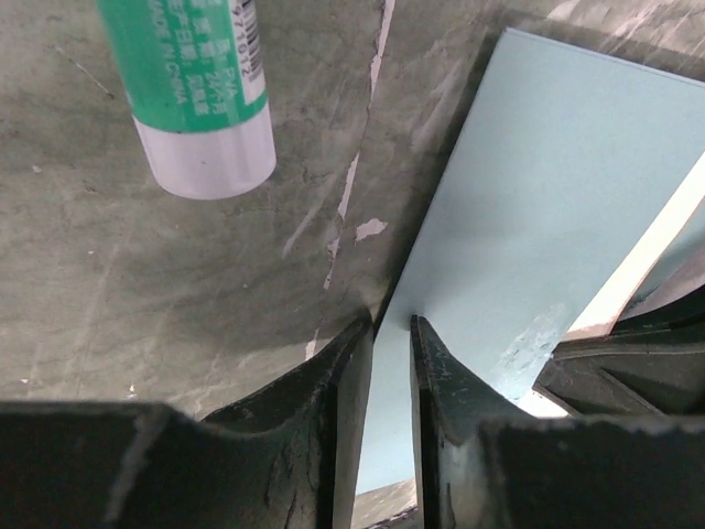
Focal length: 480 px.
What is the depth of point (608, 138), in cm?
13.6
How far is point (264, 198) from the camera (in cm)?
10.1
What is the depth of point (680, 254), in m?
0.210
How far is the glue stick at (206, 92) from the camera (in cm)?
6.6
